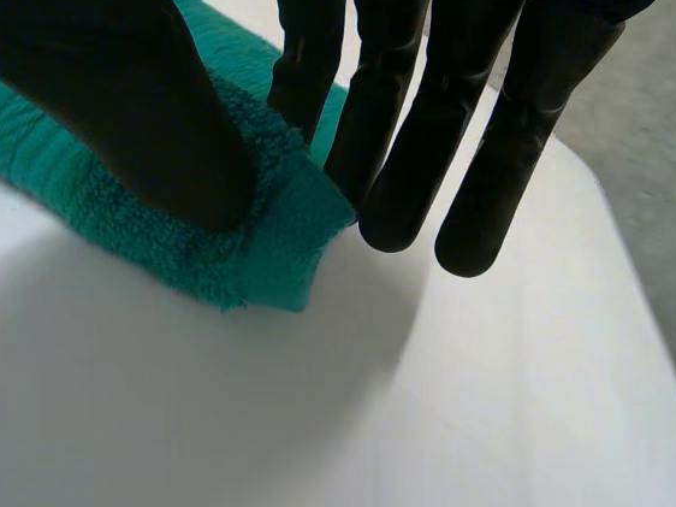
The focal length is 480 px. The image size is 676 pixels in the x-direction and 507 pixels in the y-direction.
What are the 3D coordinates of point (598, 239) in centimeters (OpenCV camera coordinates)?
(22.8, -1.3, 42.2)

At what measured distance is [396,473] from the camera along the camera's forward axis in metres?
0.172

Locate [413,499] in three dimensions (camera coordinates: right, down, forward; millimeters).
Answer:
(27, 89, 170)

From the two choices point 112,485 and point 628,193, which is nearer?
point 112,485

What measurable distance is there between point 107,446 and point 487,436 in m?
0.158

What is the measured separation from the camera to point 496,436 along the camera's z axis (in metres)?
0.213

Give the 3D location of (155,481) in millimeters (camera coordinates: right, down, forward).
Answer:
(-49, 62, 124)

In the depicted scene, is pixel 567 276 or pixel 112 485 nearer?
pixel 112 485

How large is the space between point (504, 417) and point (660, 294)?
1.909 feet

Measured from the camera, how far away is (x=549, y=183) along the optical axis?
45.4 centimetres

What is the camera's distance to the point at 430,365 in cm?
21.5

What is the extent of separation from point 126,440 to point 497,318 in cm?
20.3

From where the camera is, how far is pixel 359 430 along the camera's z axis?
6.78 inches

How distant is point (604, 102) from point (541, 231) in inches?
12.04

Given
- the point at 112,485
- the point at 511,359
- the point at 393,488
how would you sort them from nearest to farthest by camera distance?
the point at 112,485, the point at 393,488, the point at 511,359

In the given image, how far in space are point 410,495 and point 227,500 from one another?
7.1cm

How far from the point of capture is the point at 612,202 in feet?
2.062

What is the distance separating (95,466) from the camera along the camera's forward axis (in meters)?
0.119

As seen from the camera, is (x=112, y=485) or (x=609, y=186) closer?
(x=112, y=485)

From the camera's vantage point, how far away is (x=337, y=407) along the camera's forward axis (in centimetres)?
17.2

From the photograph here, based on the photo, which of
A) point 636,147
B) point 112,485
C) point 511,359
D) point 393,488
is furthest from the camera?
point 636,147

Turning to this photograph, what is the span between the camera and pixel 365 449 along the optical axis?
169mm

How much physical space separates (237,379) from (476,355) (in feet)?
0.433
